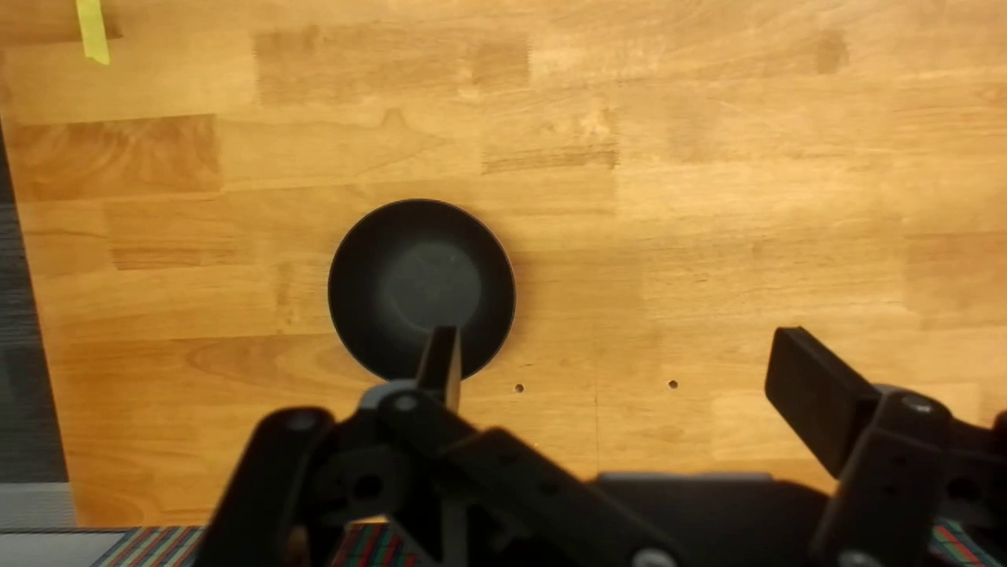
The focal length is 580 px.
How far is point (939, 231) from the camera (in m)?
0.554
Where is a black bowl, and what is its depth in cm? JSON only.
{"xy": [421, 276], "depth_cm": 59.6}
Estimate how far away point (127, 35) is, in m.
0.575
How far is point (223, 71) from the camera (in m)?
0.576
